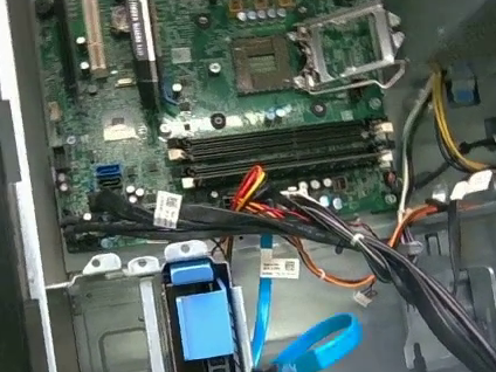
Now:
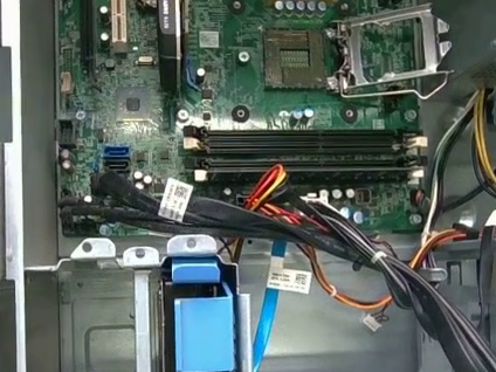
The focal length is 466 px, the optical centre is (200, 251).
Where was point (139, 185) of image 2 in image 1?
[133, 198]
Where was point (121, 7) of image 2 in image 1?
[96, 37]
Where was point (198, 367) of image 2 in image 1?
[203, 354]
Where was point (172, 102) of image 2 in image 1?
[154, 117]
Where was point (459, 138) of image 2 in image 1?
[423, 119]
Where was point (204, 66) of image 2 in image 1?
[179, 80]
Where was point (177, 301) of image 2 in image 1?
[178, 299]
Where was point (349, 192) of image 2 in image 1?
[326, 181]
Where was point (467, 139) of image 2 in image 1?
[430, 119]
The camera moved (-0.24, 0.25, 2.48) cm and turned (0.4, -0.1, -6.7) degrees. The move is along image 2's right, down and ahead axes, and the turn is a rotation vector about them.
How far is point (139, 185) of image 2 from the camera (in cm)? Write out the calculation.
In image 1: (133, 198)
Lens distortion: small
Without the rotation = (133, 198) rotated by (-0.4, 0.1, 6.7) degrees = (140, 194)
Disparity in y = 194 - 185 = 9 px, too small to triangulate
Depth ~ 29.4 cm
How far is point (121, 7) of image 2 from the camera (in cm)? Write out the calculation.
In image 1: (96, 37)
Lens distortion: small
Without the rotation = (96, 37) rotated by (-0.4, 0.1, 6.7) degrees = (123, 30)
Disparity in y = 30 - 7 = 23 px
Pixels from centre = 30 - 251 = -221 px
Depth = (focal length * move down - pixels from centre * move ahead) / disparity = (466 * 0.25 - (-221) * 2.48) / 23 = (116.5 - (-548.08)) / 23 = 664.58 / 23 = 28.9 cm
